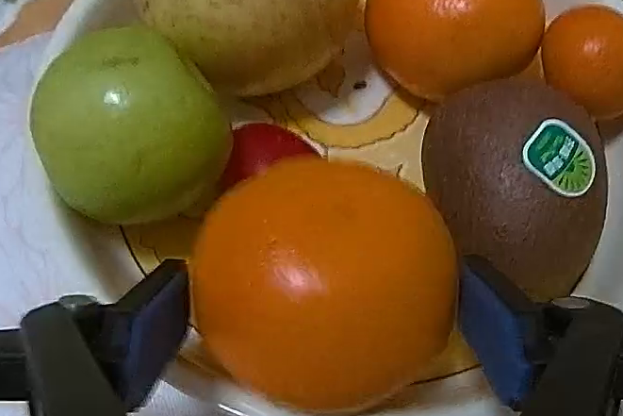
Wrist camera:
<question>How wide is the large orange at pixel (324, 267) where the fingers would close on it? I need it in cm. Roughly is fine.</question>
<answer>5cm</answer>
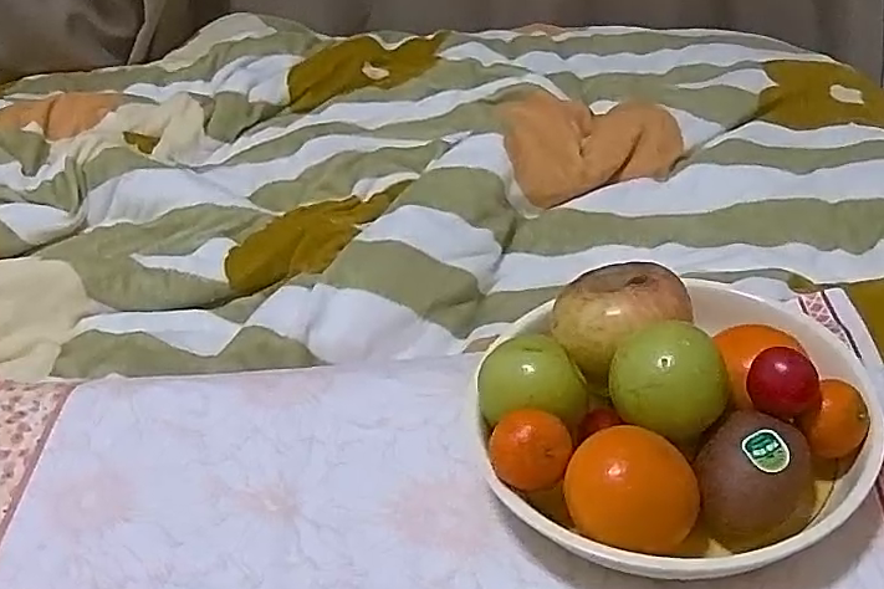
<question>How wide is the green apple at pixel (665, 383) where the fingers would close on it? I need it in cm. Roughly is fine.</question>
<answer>5cm</answer>
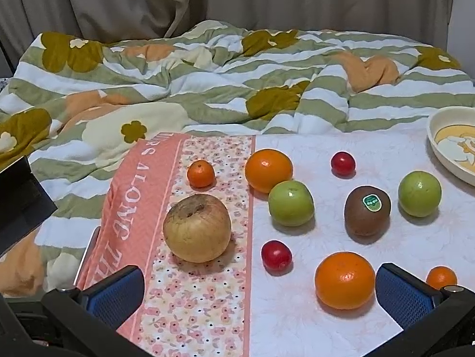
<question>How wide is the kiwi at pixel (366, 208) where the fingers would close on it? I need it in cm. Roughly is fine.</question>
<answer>5cm</answer>
